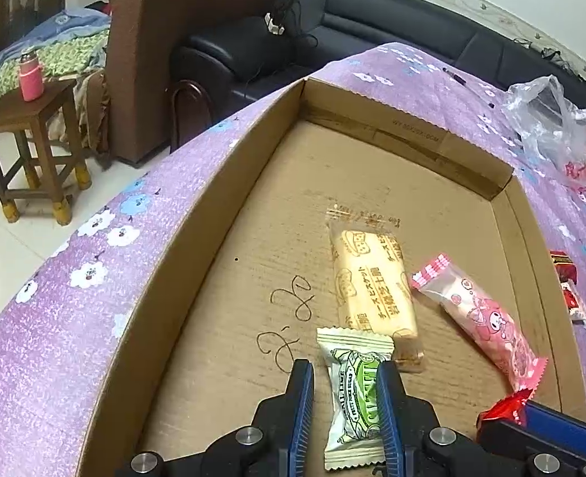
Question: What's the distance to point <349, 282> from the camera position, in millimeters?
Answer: 162 mm.

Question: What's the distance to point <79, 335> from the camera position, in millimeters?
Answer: 131 mm.

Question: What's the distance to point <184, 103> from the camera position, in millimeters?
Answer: 1272 mm.

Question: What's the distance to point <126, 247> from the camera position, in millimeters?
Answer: 169 mm.

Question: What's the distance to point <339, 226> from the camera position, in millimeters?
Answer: 195 mm.

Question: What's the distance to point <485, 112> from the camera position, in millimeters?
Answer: 479 mm.

